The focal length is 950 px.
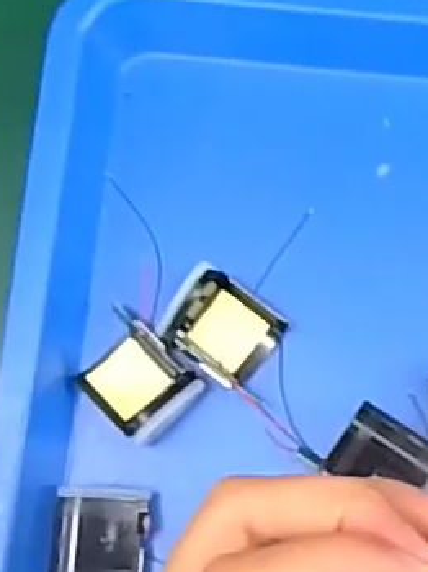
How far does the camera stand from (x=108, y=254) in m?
0.408

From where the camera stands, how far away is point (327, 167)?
0.403 m

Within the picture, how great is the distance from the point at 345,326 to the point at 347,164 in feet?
0.226

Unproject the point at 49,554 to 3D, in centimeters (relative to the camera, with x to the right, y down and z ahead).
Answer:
(-6.3, 10.4, 36.4)

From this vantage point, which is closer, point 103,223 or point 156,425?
point 156,425

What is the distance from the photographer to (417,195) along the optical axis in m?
0.401

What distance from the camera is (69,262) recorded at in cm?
39.1

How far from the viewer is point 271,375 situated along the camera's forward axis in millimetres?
385

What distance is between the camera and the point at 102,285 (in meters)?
0.405

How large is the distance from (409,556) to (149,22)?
0.285 meters

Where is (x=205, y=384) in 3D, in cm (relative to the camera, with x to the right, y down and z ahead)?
(-0.4, 4.0, 38.3)

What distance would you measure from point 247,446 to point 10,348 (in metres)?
0.100

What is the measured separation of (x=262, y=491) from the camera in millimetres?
199

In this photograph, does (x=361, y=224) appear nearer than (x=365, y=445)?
No

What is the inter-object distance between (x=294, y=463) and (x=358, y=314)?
68mm

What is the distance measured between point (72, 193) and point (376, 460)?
162 millimetres

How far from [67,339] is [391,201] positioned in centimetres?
14.6

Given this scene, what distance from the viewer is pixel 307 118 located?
0.409m

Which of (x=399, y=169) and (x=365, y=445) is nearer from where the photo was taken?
(x=365, y=445)

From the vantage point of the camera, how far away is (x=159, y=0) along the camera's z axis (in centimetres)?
40.8

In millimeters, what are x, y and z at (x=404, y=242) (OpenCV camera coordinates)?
(81, -18, 399)
